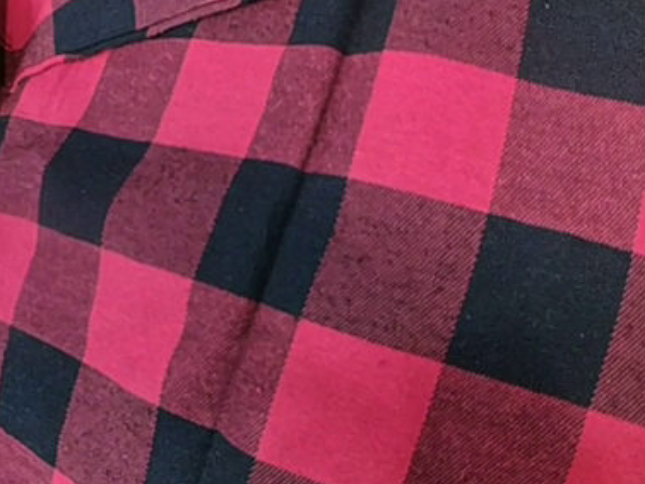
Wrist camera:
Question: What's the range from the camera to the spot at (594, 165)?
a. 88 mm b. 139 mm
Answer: b

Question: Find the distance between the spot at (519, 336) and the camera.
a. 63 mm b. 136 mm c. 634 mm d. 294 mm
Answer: b

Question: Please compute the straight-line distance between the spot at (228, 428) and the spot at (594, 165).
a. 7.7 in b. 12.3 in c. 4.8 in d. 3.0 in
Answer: c

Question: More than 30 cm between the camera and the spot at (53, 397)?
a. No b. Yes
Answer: a

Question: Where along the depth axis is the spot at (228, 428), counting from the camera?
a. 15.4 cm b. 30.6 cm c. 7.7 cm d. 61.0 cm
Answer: a

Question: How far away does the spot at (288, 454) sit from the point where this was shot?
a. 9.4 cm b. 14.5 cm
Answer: b

